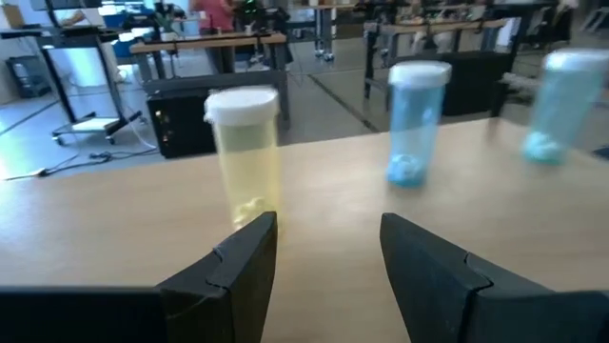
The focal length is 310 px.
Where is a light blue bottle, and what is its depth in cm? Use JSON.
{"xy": [420, 77], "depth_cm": 14.5}
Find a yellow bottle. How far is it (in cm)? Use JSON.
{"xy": [242, 109], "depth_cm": 11.2}
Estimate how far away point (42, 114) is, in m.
3.595
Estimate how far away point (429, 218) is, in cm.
14.9
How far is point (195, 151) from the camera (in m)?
2.643
